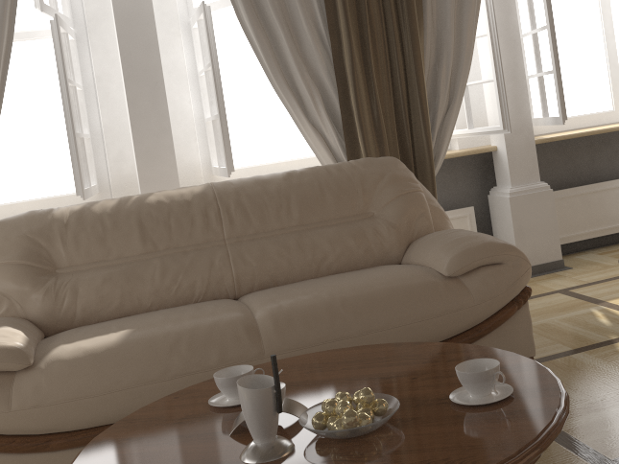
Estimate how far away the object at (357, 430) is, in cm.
190.2
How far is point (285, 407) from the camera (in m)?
1.963
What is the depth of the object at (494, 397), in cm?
198.3
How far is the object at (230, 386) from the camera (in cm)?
223.2
